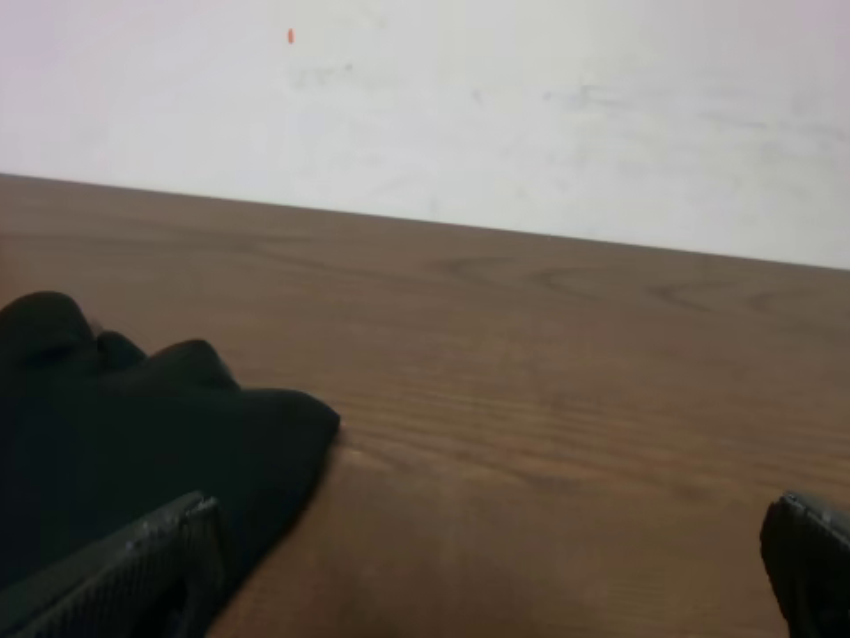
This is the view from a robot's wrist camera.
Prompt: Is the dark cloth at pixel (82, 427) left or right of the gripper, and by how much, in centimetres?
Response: left by 18.5

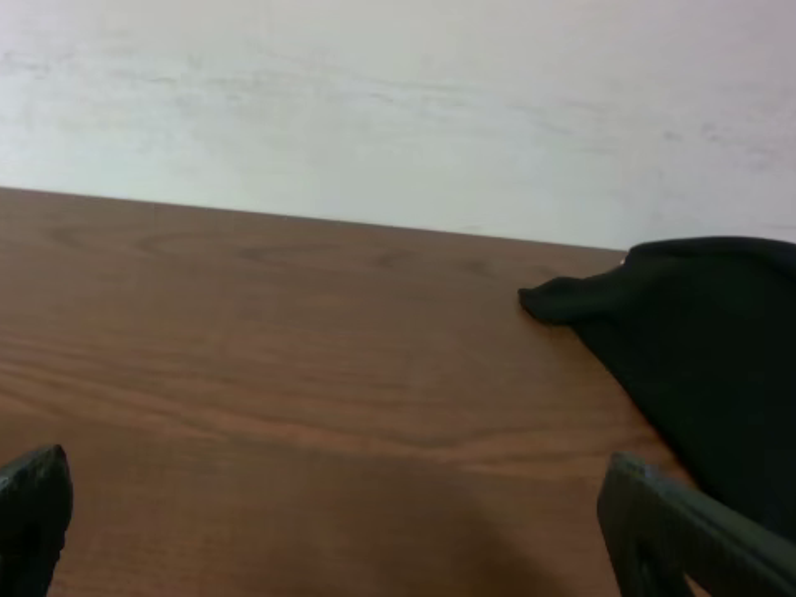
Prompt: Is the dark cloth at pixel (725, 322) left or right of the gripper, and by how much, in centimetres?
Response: right by 26.2

